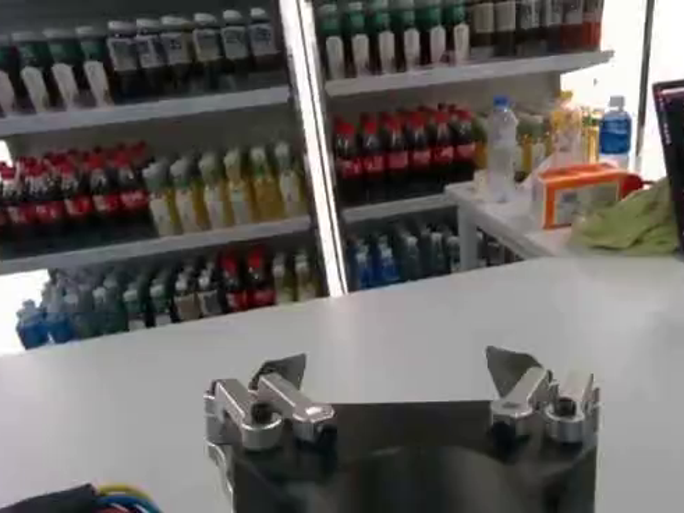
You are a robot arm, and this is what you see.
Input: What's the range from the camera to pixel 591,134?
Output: 135 cm.
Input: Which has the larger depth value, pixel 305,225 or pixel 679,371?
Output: I'd go with pixel 305,225.
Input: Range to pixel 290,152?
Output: I'd say 134 cm.
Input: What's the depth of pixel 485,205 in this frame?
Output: Around 100 cm.
